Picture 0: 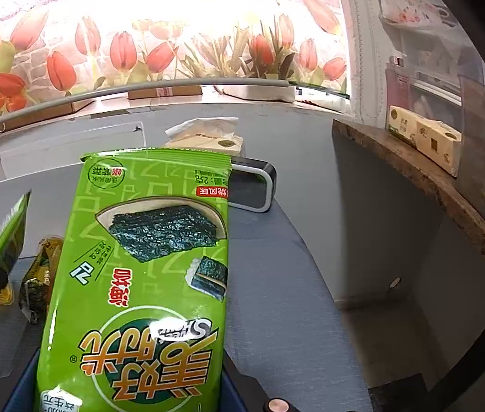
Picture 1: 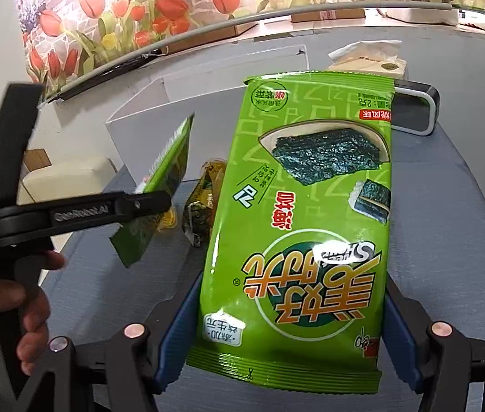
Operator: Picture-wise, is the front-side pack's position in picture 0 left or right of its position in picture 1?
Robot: left
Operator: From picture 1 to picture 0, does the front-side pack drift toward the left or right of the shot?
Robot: left
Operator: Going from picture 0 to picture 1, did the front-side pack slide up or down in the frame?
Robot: up
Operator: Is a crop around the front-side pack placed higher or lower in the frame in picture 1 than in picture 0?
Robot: higher
